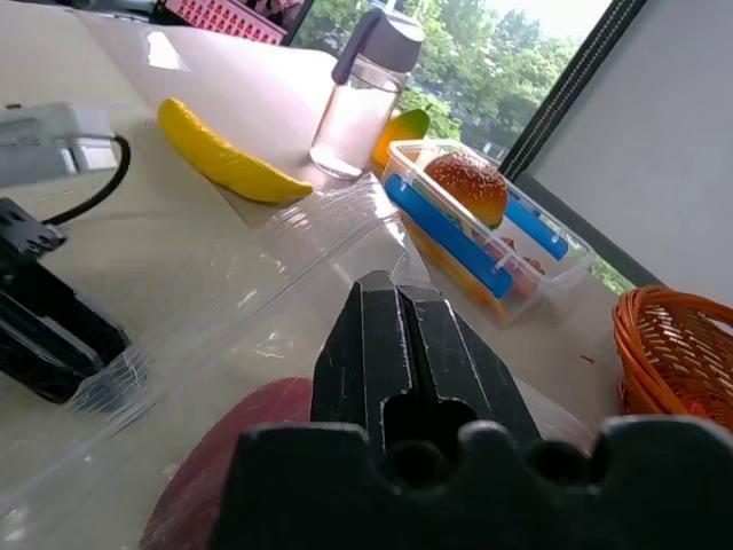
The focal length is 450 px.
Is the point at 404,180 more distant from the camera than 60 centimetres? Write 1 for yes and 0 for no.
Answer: 0
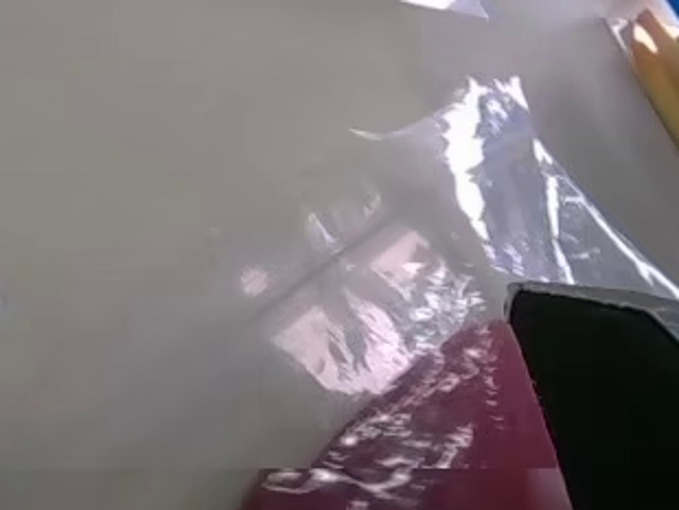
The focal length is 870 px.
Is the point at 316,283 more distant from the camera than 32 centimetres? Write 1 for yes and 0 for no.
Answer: 0
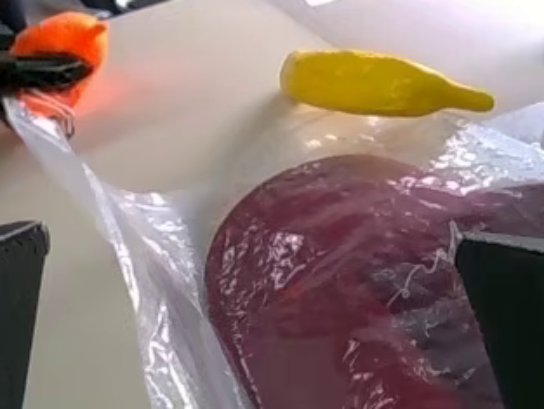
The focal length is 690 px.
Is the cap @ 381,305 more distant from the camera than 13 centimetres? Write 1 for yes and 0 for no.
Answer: 1
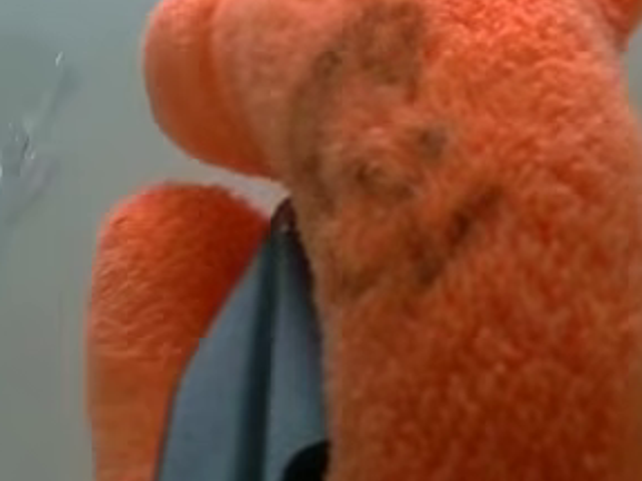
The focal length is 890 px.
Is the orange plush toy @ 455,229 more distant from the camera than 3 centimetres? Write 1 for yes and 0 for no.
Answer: 1
